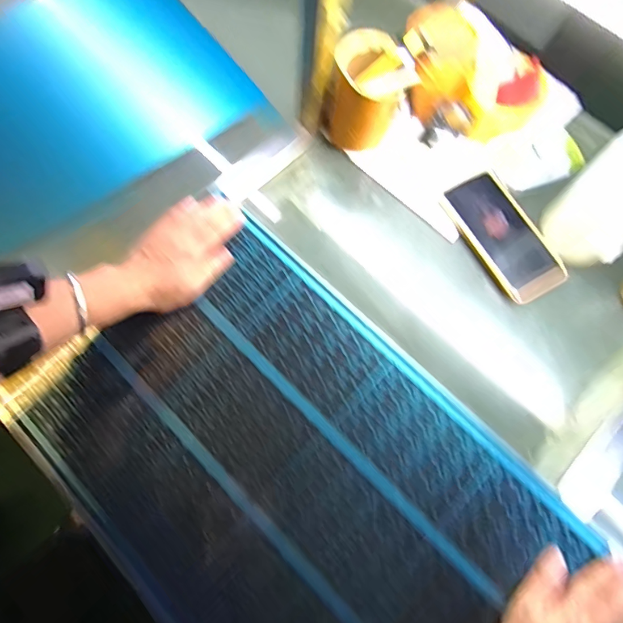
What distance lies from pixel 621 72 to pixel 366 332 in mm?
1322

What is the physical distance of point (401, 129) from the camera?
1.825ft

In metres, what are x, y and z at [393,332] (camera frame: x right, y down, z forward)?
(0.095, 0.025, 0.493)

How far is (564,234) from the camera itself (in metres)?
0.489

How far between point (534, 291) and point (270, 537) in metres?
0.391

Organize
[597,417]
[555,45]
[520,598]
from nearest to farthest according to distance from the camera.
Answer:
[520,598]
[597,417]
[555,45]

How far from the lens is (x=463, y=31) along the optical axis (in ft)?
1.653

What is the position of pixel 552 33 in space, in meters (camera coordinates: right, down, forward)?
(0.733, -0.848, 1.315)

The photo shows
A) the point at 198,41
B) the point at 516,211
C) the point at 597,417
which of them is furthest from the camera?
the point at 198,41

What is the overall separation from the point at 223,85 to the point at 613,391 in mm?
1006

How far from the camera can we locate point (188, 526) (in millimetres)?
407

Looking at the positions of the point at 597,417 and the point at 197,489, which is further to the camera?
the point at 597,417

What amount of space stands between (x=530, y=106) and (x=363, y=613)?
588 millimetres

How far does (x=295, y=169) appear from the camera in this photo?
54.2 centimetres

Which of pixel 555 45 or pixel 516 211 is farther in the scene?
pixel 555 45

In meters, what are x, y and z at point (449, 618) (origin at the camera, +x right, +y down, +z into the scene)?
(0.130, 0.289, 0.398)

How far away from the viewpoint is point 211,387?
442mm

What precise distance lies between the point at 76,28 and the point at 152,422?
0.753m

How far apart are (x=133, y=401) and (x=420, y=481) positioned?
307 millimetres

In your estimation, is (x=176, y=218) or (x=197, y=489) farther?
(x=176, y=218)

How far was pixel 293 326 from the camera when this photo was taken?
46.7cm

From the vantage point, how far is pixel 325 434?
42.9cm

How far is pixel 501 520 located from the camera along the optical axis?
42.2 cm
